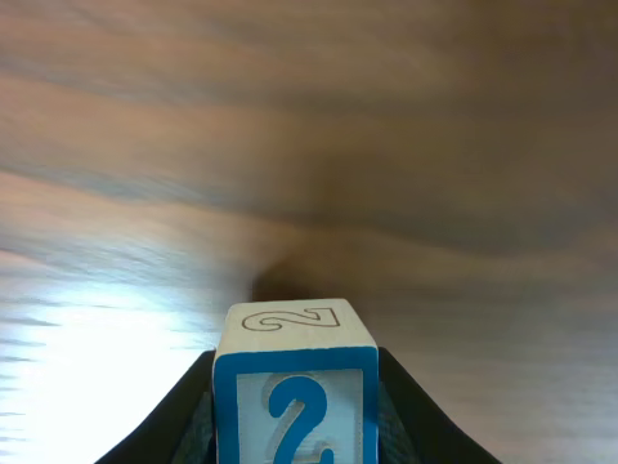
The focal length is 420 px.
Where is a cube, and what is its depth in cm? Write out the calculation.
Position in the image: (298, 356)
Edge pixels: (213, 381), (377, 381)
Span in the image = 377 - 213 = 164 px
Physical span ≈ 3.1 cm
Depth = focal length × physical span / span in the image = 420 × 3.1 / 164 = 7.9 cm
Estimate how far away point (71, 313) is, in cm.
11.3
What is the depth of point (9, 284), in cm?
11.1
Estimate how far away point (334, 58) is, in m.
0.11
